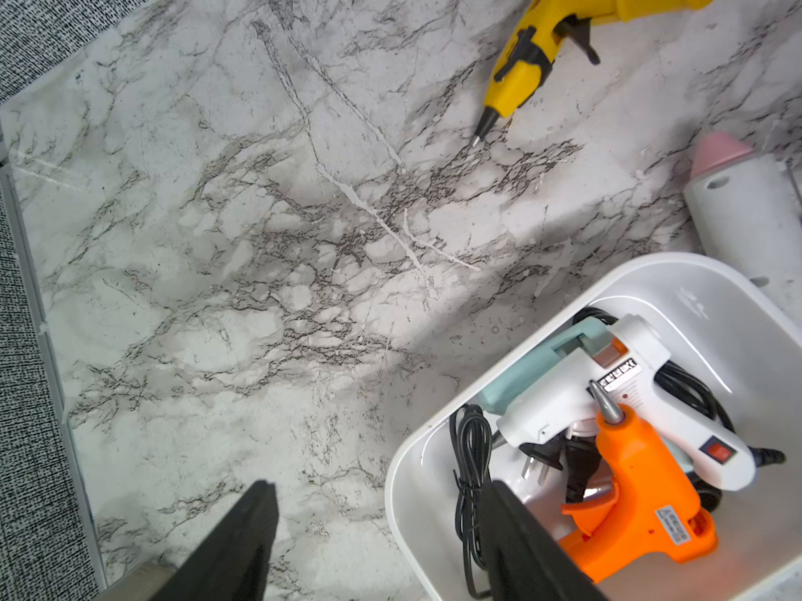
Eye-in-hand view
Input: Would you say the white glue gun seen at (610, 384) is left or right of the gripper?
Output: Right.
Input: The white glue gun seen at (610, 384) is how far from the camera?
Output: 189 millimetres.
